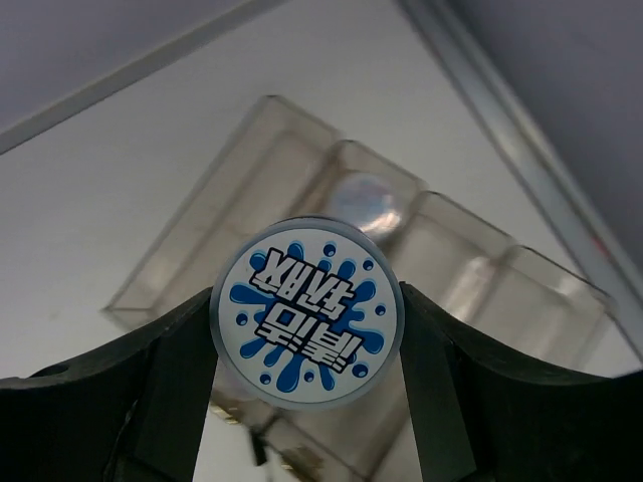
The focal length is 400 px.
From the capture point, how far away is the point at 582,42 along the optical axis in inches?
12.73

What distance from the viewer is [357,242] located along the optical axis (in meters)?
0.127

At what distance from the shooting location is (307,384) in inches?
5.04

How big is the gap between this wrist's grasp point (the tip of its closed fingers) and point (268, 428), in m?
0.239

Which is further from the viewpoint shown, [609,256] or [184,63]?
[184,63]

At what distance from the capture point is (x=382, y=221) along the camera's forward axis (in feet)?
1.185

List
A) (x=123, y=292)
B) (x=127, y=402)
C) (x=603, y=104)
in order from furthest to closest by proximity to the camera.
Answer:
(x=123, y=292) → (x=603, y=104) → (x=127, y=402)

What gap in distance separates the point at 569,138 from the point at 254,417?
1.253 feet

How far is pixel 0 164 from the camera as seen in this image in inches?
16.52

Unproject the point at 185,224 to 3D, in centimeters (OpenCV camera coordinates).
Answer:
(-13.3, -1.9, 38.3)

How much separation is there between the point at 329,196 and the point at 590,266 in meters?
0.235

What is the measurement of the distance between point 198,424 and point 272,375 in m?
0.026

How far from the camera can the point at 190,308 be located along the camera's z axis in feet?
0.388

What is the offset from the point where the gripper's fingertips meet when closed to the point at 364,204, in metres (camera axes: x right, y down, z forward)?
(0.043, -0.056, 0.216)

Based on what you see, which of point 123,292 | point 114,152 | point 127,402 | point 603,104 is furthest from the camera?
point 114,152

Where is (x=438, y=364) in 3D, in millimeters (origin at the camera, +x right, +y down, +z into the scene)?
(27, 28, 93)

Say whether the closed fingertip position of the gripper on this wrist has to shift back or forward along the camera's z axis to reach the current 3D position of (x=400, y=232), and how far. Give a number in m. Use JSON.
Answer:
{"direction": "forward", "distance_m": 0.210}

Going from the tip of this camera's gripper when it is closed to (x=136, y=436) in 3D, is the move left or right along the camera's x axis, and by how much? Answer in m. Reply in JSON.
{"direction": "left", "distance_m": 0.032}

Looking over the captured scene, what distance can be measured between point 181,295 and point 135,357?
1.002 ft

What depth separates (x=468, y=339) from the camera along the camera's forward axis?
92mm

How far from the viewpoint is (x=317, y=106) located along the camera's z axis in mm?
391

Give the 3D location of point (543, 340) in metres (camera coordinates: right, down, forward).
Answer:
(0.183, 0.081, 0.329)

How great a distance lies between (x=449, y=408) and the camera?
0.085 m

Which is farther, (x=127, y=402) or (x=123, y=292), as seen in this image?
(x=123, y=292)

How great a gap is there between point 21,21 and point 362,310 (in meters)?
0.419

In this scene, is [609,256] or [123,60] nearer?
[609,256]

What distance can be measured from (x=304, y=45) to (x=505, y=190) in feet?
0.804
